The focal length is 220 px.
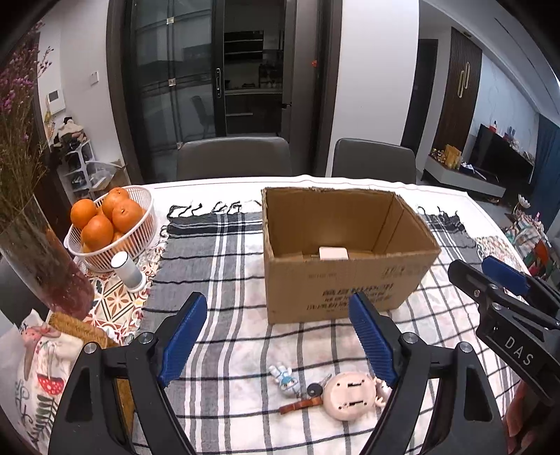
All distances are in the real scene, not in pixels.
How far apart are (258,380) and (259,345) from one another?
5.5 cm

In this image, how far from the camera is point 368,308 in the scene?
0.094 metres

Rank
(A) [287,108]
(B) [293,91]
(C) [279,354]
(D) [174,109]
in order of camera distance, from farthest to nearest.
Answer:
1. (A) [287,108]
2. (B) [293,91]
3. (D) [174,109]
4. (C) [279,354]

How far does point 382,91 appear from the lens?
1091 millimetres

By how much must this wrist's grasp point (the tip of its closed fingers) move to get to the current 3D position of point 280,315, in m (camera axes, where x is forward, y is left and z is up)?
(0.157, -0.004, -0.073)

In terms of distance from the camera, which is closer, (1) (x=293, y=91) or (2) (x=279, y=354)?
(2) (x=279, y=354)

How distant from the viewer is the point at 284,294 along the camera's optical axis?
0.247 meters

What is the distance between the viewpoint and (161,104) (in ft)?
3.785

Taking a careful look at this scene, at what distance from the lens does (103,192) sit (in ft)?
3.908

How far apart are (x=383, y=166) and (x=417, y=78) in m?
2.848

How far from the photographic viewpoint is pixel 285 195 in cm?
32.0

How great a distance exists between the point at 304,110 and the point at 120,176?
1.503m

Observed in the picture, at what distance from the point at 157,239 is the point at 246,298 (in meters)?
0.261

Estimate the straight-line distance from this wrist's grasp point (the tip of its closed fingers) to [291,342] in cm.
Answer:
20.2

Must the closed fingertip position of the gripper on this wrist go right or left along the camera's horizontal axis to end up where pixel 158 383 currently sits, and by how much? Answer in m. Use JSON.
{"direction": "left", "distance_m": 0.041}

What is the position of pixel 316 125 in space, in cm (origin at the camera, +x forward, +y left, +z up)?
(142.2, -28.6, 83.4)

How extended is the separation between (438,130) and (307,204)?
2.836 m

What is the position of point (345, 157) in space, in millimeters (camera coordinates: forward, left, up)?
(688, -236, 282)

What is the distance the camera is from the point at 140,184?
1.506 meters

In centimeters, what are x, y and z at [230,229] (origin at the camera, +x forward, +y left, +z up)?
(46.9, 10.5, 2.0)

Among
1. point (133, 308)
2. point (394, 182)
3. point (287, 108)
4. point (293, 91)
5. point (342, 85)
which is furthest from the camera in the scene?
point (287, 108)

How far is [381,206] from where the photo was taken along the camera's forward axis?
34.5cm

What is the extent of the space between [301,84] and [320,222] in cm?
141.3

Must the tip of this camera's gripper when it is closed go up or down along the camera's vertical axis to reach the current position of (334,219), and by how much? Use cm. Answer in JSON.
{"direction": "up", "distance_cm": 6.6}

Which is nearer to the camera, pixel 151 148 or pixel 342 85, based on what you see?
pixel 342 85

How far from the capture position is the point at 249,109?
277.9 centimetres

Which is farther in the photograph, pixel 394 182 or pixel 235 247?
pixel 394 182
